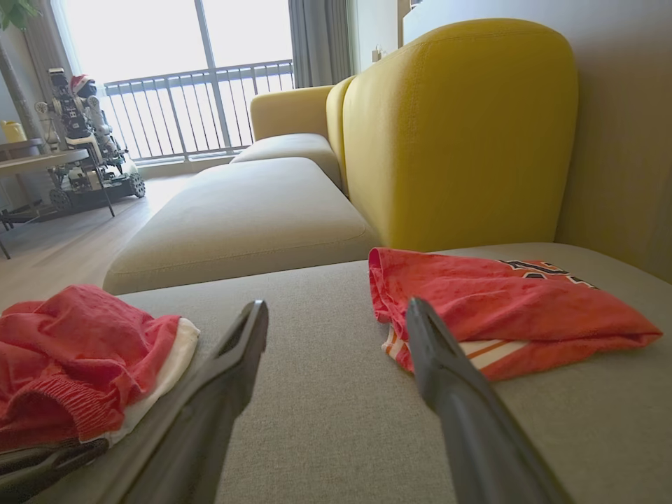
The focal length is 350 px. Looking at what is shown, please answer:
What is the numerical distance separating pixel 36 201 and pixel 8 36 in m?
1.456

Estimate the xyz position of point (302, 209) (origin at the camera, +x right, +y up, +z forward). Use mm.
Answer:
(-78, 99, 823)

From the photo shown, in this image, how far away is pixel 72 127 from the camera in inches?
100.51

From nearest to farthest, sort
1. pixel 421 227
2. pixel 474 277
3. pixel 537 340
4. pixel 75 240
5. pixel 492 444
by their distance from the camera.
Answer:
1. pixel 492 444
2. pixel 537 340
3. pixel 474 277
4. pixel 421 227
5. pixel 75 240

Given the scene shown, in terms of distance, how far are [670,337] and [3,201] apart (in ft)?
11.565

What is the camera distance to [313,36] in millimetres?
3449

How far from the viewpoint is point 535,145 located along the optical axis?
1.905 feet

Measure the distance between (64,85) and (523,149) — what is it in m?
3.138

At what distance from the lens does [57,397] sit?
7.91 inches

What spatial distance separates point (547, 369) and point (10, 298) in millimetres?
1897

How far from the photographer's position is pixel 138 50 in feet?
11.860

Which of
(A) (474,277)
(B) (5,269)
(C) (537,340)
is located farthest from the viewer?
(B) (5,269)

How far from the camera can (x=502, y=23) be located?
0.555 meters

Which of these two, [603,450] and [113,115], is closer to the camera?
[603,450]

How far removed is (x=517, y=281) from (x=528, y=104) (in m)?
0.382

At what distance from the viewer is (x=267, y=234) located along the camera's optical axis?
0.702 metres

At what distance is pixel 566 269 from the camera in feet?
1.418

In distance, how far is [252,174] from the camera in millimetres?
1290

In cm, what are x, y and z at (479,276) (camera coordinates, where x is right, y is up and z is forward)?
(14.5, -2.5, 34.9)

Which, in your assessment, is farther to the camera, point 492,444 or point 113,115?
point 113,115

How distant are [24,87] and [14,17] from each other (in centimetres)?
54.1

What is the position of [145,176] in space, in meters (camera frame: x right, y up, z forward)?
(-2.051, 0.807, 3.736)
